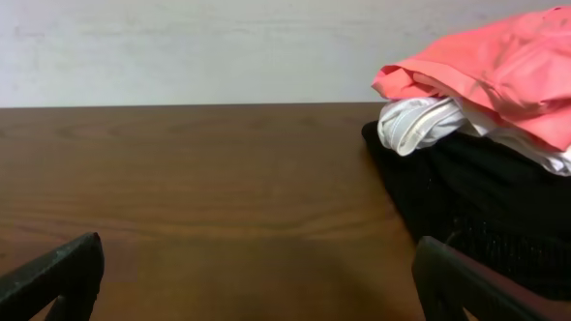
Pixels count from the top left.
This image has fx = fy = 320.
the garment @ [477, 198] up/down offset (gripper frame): down by 8.3cm
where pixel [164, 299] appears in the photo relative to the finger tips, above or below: below
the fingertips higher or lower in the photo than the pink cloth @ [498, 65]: lower
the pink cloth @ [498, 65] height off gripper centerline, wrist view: up by 2.9cm
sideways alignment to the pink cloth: right by 18.2cm
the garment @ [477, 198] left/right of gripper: right
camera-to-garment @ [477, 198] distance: 27.0cm
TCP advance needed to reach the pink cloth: 17.1cm
